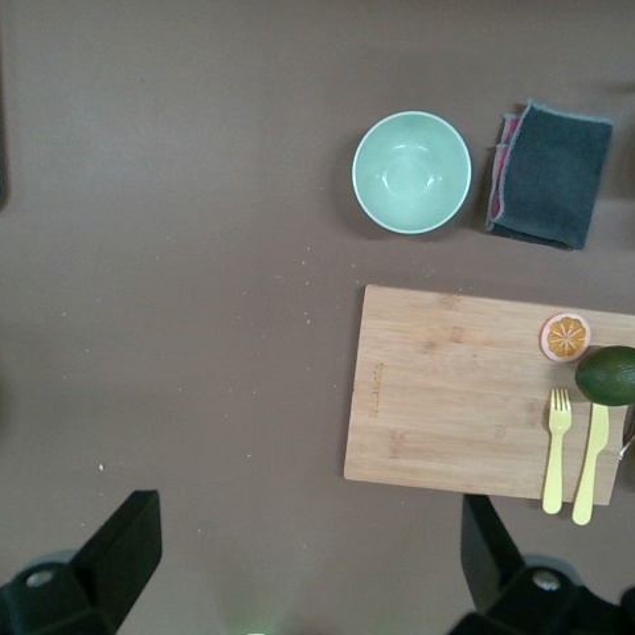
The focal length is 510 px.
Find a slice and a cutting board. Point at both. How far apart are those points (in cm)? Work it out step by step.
Slice: at (565, 334), depth ≈ 58.2 cm
Cutting board: at (457, 377), depth ≈ 59.7 cm
Gap across the image ≈ 13.1 cm
Depth gap = 59.7 - 58.2 = 1.5 cm
Straight-line distance = sqrt(gap across the image^2 + depth gap^2) = sqrt(13.1^2 + 1.5^2) = 13.2 cm
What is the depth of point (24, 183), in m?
0.58
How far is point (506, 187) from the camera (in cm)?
54.0
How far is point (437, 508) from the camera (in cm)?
64.4
